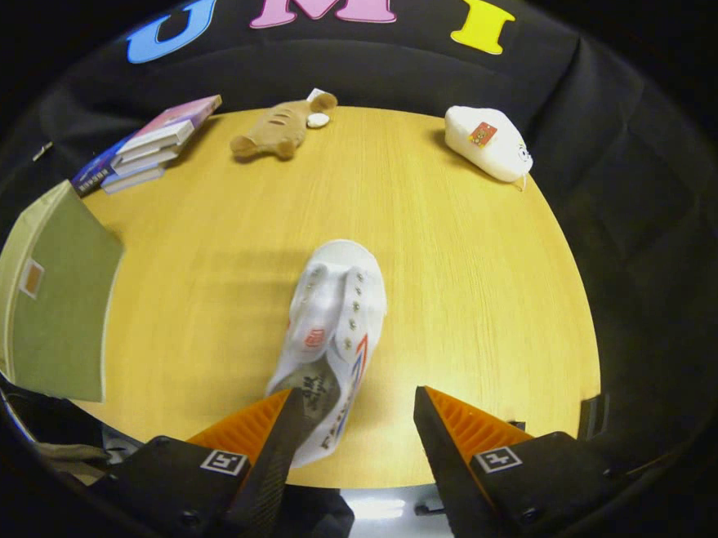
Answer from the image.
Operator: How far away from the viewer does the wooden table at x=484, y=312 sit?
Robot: 0.282 metres.
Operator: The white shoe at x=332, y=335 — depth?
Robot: 0.193 metres.
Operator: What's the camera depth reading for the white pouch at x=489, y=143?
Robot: 0.364 metres.
